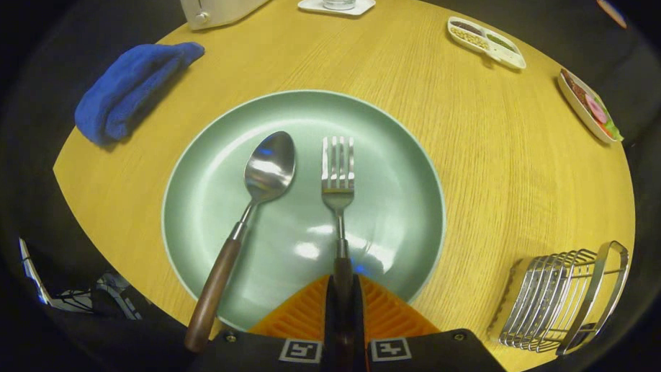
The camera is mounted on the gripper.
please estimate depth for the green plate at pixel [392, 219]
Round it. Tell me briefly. Maybe 0.16 m.
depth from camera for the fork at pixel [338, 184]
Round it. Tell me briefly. Around 0.17 m.
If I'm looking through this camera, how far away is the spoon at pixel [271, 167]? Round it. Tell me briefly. 0.17 m or so.
